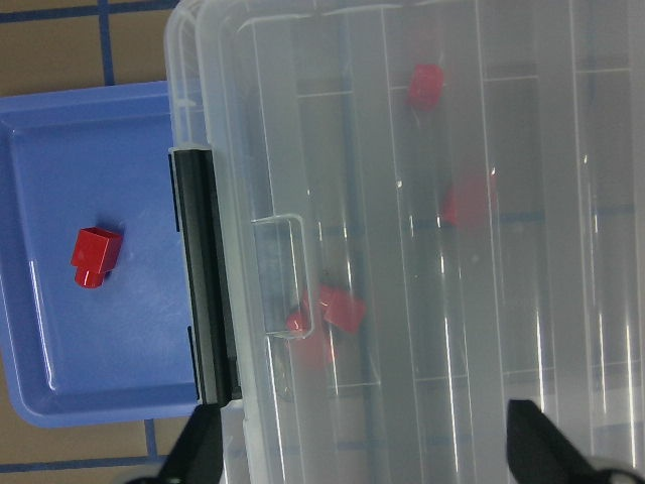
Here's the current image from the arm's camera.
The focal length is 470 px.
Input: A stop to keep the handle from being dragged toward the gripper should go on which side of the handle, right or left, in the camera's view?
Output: Right
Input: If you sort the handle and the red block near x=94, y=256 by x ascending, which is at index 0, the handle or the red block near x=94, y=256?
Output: The red block
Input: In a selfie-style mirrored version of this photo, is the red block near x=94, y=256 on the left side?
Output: No
